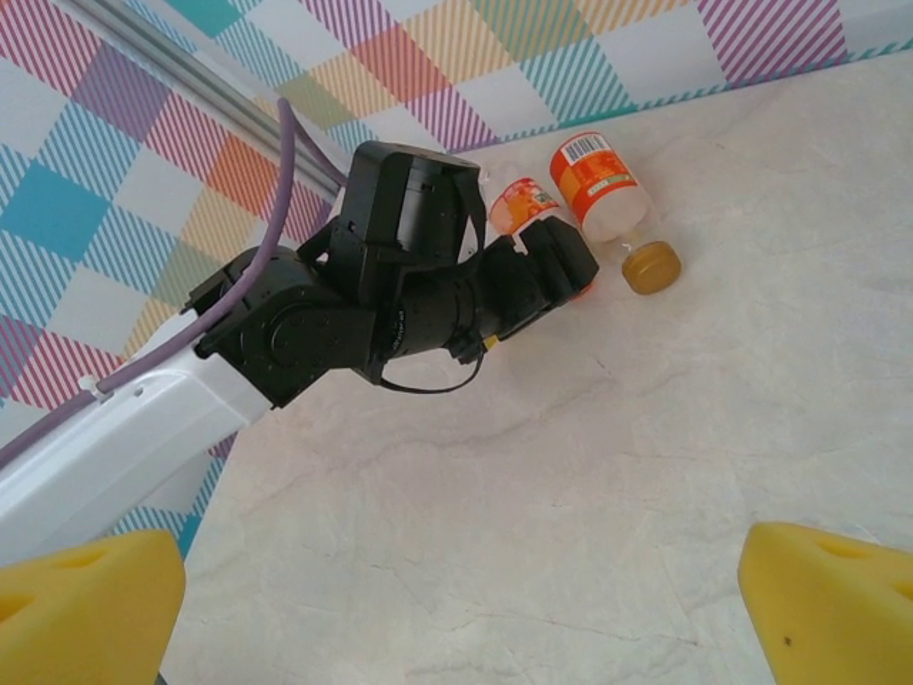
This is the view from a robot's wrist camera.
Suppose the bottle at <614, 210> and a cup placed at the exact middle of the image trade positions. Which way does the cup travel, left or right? right
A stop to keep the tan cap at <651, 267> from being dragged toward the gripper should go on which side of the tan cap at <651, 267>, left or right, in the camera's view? left
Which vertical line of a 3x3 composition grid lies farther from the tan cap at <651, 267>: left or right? left
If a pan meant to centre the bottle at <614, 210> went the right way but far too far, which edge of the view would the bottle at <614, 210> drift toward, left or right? left
